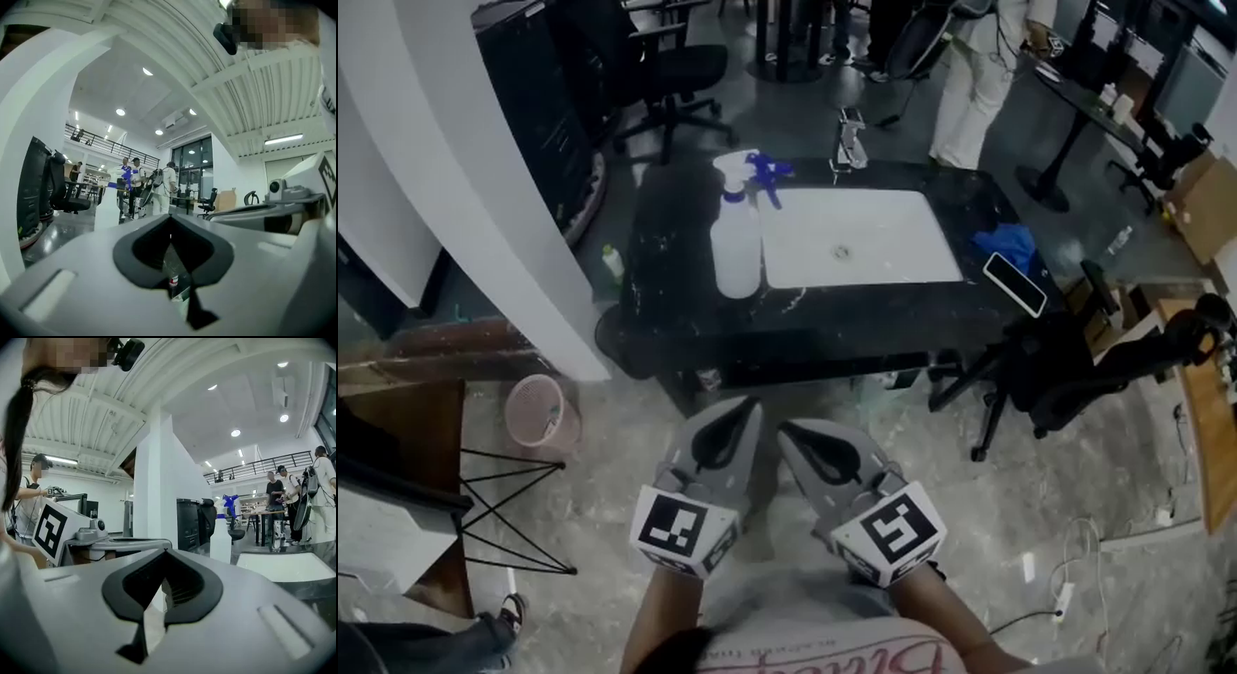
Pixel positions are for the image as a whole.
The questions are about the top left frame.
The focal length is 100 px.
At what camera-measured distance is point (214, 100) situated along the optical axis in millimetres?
1545

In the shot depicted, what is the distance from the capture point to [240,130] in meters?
2.168

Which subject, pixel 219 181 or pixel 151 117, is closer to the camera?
pixel 219 181

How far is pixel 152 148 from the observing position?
7451 millimetres

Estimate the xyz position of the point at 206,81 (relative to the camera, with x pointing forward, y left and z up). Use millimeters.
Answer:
(1187, -599, 1356)

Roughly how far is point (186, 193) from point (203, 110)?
16.103 feet

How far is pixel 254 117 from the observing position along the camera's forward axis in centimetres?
163.8

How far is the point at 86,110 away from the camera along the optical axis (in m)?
4.696

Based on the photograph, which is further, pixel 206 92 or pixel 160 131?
pixel 160 131

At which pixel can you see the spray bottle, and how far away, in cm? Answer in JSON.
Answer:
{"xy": [107, 206], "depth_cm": 26.6}

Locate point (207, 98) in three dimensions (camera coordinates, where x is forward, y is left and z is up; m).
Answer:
(1.557, -0.738, 1.310)

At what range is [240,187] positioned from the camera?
3.470 meters

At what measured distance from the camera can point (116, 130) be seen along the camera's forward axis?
657.8 cm

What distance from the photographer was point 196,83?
134.3cm

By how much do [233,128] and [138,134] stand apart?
588.6 cm

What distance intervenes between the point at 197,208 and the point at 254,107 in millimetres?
3890

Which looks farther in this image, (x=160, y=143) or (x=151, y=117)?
(x=160, y=143)

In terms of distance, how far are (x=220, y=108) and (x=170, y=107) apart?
374.9 centimetres
